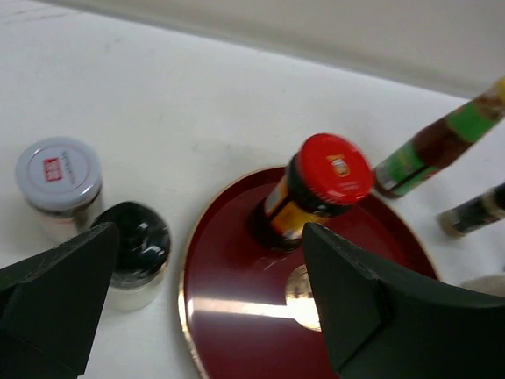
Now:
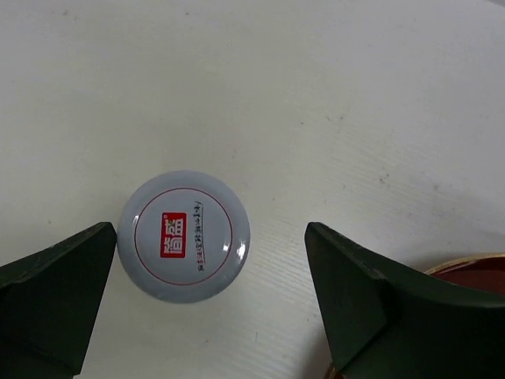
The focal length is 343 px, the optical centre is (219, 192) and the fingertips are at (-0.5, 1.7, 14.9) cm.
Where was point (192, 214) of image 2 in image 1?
[61, 157]
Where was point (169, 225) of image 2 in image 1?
[48, 165]
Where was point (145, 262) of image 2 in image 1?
[37, 186]
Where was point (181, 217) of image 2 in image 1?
[55, 160]
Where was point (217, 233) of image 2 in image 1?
[80, 165]
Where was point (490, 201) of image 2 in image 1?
[261, 147]
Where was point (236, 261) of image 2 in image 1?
[93, 178]
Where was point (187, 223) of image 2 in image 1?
[59, 162]
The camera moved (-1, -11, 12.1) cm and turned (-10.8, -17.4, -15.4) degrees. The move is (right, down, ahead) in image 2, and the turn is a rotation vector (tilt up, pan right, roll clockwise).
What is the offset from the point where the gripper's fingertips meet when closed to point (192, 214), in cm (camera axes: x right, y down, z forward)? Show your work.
In image 1: (61, 157)
Lens distortion: small
Without the rotation = (61, 157) rotated by (10.8, 17.4, 15.4) degrees = (192, 69)
Shift in y = 69 − 214 = -145 px
Pixels from centre = 69 − 192 = -123 px
Depth = (focal length × move down − pixels from centre × move ahead) / shift = (343 × (-11) − (-123) × 12.1) / (-145) = (-3773 − (-1488.3)) / (-145) = -2284.7 / (-145) = 15.8 cm
Right of the camera = (x − centre x) × depth / focal length = (192 − 219) × 15.8 / 343 = -1.2 cm
Down from the camera = (y − centre y) × depth / focal length = (214 − 192) × 15.8 / 343 = 1.0 cm
Offset = (right, down, depth) − fingertips = (-1.2, 1.0, 15.8) − (-0.5, 1.7, 14.9) = (-0.7, -0.7, 0.9) cm
Between the fingers? maybe
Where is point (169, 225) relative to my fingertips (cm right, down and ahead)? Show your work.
In image 1: (48, 165)
Lens distortion: small
Without the rotation = (48, 165) rotated by (10.8, 17.4, 15.4) degrees = (179, 75)
Shift in y = 75 − 225 = -150 px
Pixels from centre = 75 − 192 = -117 px
Depth = (focal length × move down − pixels from centre × move ahead) / shift = (343 × (-11) − (-117) × 12.1) / (-150) = (-3773 − (-1415.7)) / (-150) = -2357.3 / (-150) = 15.7 cm
Right of the camera = (x − centre x) × depth / focal length = (169 − 219) × 15.7 / 343 = -2.3 cm
Down from the camera = (y − centre y) × depth / focal length = (225 − 192) × 15.7 / 343 = 1.5 cm
Offset = (right, down, depth) − fingertips = (-2.3, 1.5, 15.7) − (-0.5, 1.7, 14.9) = (-1.8, -0.2, 0.8) cm
Between the fingers? maybe
